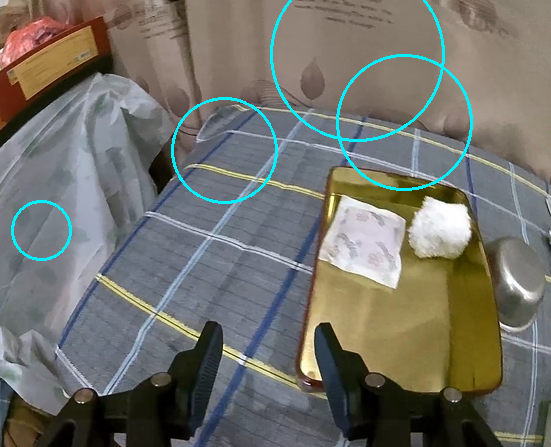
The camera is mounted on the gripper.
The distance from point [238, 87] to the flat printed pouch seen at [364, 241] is 43.6cm.
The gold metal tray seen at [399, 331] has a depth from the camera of 21.6cm.
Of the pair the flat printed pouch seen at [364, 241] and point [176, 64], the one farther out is point [176, 64].
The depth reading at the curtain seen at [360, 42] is 37.3cm.
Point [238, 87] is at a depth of 52.3cm.
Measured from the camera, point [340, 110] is 49.7cm away.
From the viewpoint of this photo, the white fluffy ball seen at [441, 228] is 24.0cm away.
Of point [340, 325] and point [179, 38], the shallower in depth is point [340, 325].
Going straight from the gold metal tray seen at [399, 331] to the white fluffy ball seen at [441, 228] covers 11.3cm.
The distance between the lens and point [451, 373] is 18.0cm.
